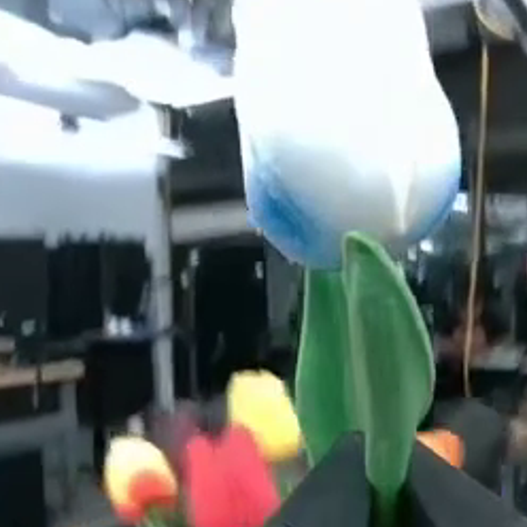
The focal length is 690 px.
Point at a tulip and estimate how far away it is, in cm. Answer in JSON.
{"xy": [137, 474], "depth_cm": 34.5}
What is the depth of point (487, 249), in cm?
432.8
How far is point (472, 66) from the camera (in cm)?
435.1
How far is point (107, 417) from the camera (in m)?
4.602
